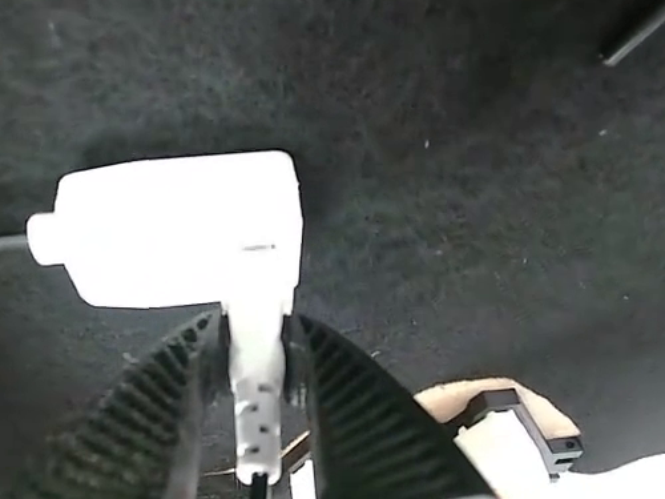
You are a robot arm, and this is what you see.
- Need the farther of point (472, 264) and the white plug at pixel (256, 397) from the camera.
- Point (472, 264) is further.
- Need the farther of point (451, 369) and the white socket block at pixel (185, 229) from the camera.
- Point (451, 369) is further.
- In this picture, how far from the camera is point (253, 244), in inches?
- About 4.8 inches from the camera.
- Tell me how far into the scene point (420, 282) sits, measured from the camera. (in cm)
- Depth: 17.2 centimeters.
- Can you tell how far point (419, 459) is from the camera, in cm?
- It's 9.0 centimeters away.
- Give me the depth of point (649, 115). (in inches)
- It's about 5.4 inches away.
